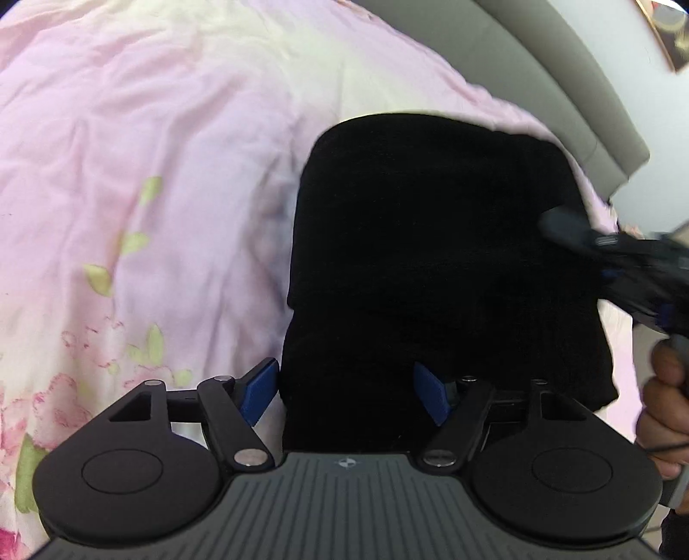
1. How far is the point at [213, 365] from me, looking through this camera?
0.159 m
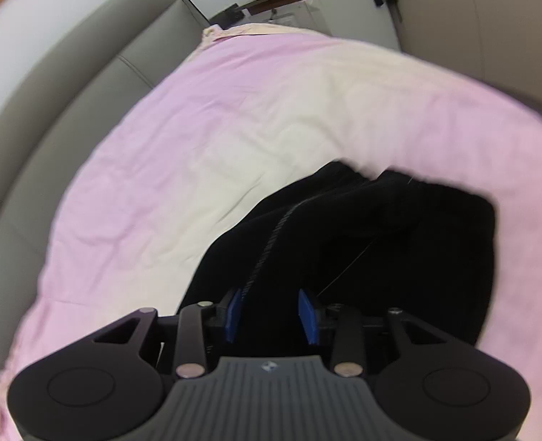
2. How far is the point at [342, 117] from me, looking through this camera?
0.267 m
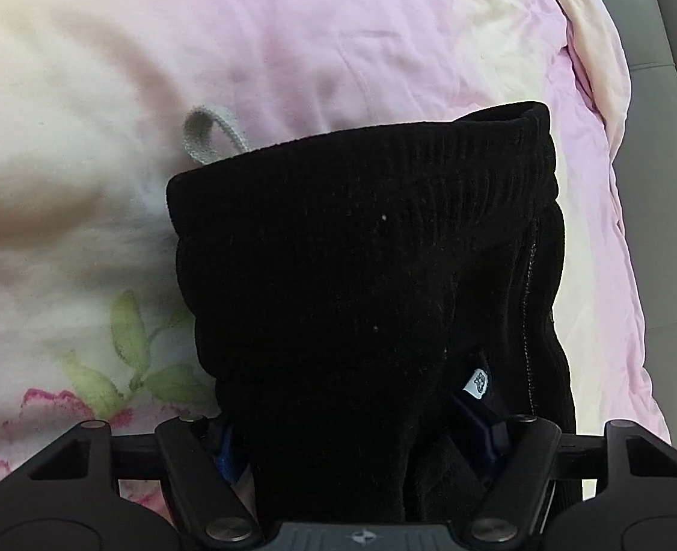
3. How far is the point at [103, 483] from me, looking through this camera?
0.067 m
